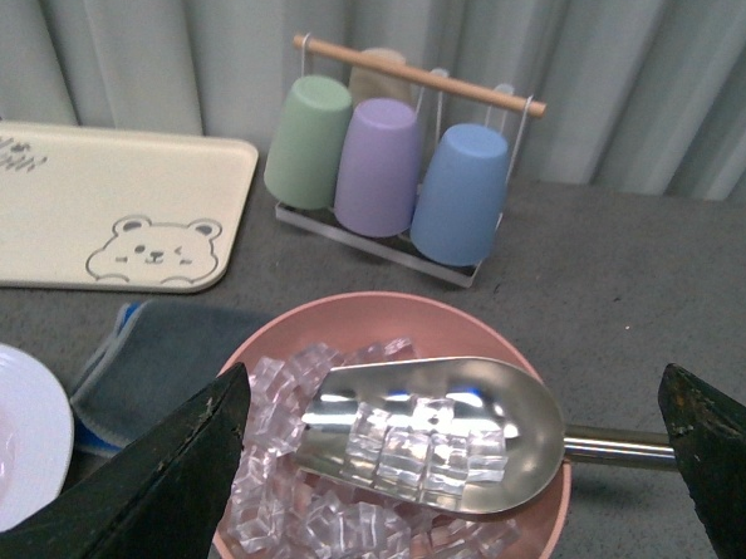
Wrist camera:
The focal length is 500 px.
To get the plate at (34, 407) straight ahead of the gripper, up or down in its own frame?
down
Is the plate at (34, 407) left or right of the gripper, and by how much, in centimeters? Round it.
left 25 cm
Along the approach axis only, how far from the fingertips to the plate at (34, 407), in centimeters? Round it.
16 cm
